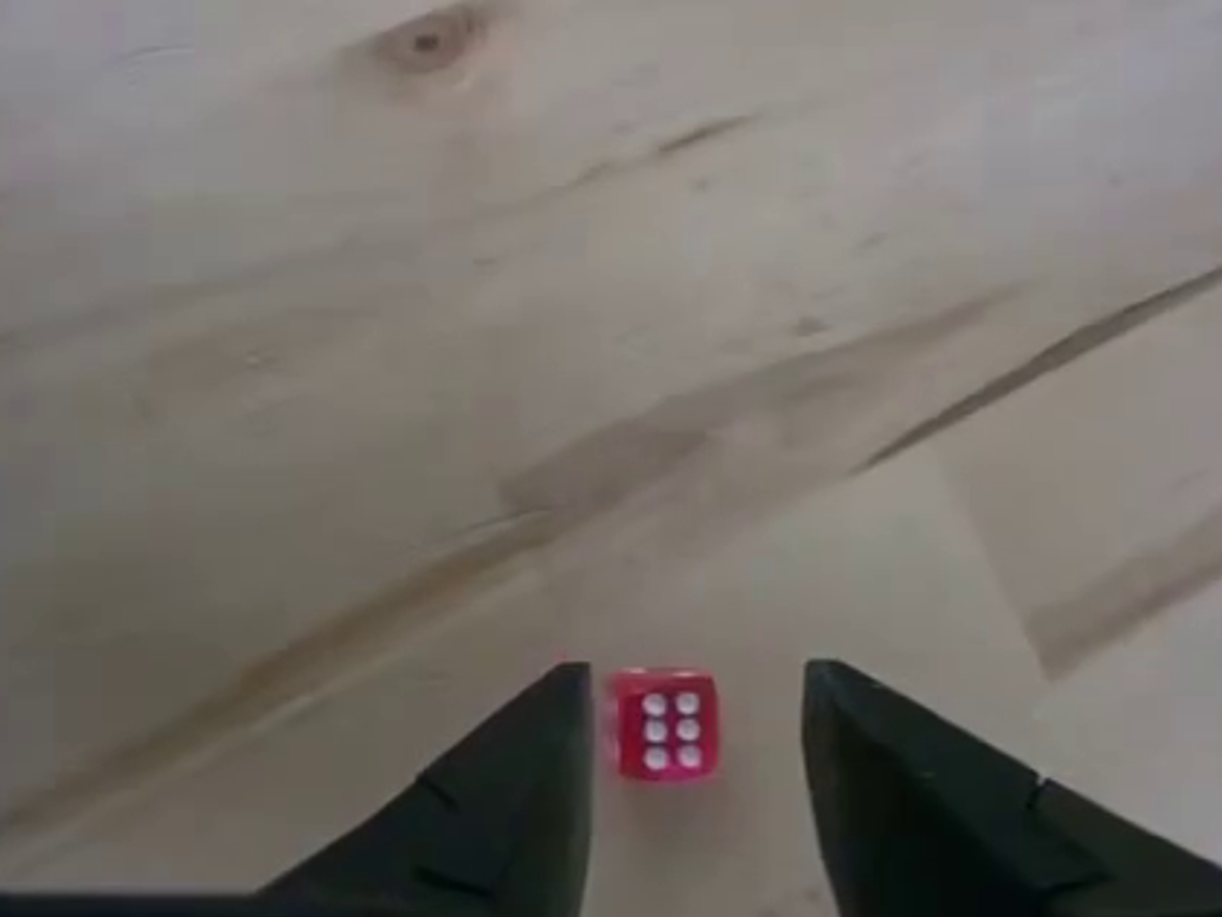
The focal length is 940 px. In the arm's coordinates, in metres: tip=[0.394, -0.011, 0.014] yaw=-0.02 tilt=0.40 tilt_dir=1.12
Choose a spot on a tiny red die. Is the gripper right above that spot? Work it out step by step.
Tiny red die: at (666, 706)
Where the gripper would land: (668, 670)
Gap right in the picture ≈ 0.000 m
Gap up in the picture ≈ -0.004 m
Picture right, in the arm's axes = (cos(yaw), sin(yaw)) = (cos(-0.02), sin(-0.02)) = (1.000, -0.020)
Picture up, in the arm's axes = (-sin(yaw), cos(yaw)) = (0.020, 1.000)
Move = gap right · picture right + gap up · picture up = 0.000 · (1.000, -0.020) + (-0.004) · (0.020, 1.000) = (0.000, -0.004) m
New position = tip + move = (0.394, -0.011) + (0.000, -0.004) = (0.394, -0.015) m
Distance to move = √(0.000² + (-0.004)²) = 0.004 m
Lined up (within 0.02 m)? 0.004 < 0.02, so yes
